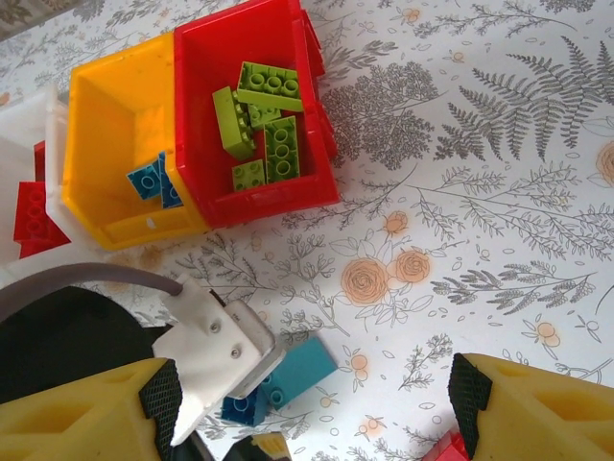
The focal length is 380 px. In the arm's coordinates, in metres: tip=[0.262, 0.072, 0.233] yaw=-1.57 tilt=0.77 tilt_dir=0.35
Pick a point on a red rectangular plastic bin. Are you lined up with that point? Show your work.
Red rectangular plastic bin: pixel (270, 33)
Spot straight below the gripper: (400, 345)
Offset right in the picture: about -0.088 m
Offset up in the picture: about 0.275 m
Picture right, in the arm's axes = (cos(yaw), sin(yaw)) = (cos(-1.57), sin(-1.57)) = (0.001, -1.000)
Picture up, in the arm's axes = (-sin(yaw), cos(yaw)) = (1.000, 0.001)
Move = offset right * picture right + offset up * picture up = -0.088 * (0.001, -1.000) + 0.275 * (1.000, 0.001) = (0.275, 0.088) m
Target = tip + move = (0.262, 0.072) + (0.275, 0.088) = (0.537, 0.160) m
Distance to move = sqrt(0.275^2 + 0.088^2) = 0.289 m
Lined up (within 0.02 m)? 0.289 >= 0.02, so no
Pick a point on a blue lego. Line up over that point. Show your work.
Blue lego: pixel (308, 364)
Spot straight below the gripper: (400, 345)
Offset right in the picture: about -0.071 m
Offset up in the picture: about -0.012 m
Picture right, in the arm's axes = (cos(yaw), sin(yaw)) = (cos(-1.57), sin(-1.57)) = (0.001, -1.000)
Picture up, in the arm's axes = (-sin(yaw), cos(yaw)) = (1.000, 0.001)
Move = offset right * picture right + offset up * picture up = -0.071 * (0.001, -1.000) + (-0.012) * (1.000, 0.001) = (-0.012, 0.071) m
Target = tip + move = (0.262, 0.072) + (-0.012, 0.071) = (0.250, 0.143) m
Distance to move = sqrt((-0.012)^2 + 0.071^2) = 0.072 m
Lined up before moving (within 0.02 m)? 0.072 >= 0.02, so no
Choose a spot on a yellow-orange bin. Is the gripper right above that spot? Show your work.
Yellow-orange bin: pixel (122, 93)
Spot straight below the gripper: (400, 345)
Offset right in the picture: about -0.263 m
Offset up in the picture: about 0.261 m
Picture right, in the arm's axes = (cos(yaw), sin(yaw)) = (cos(-1.57), sin(-1.57)) = (0.001, -1.000)
Picture up, in the arm's axes = (-sin(yaw), cos(yaw)) = (1.000, 0.001)
Move = offset right * picture right + offset up * picture up = -0.263 * (0.001, -1.000) + 0.261 * (1.000, 0.001) = (0.261, 0.263) m
Target = tip + move = (0.262, 0.072) + (0.261, 0.263) = (0.523, 0.335) m
Distance to move = sqrt(0.261^2 + 0.263^2) = 0.371 m
Lined up (within 0.02 m)? 0.371 >= 0.02, so no
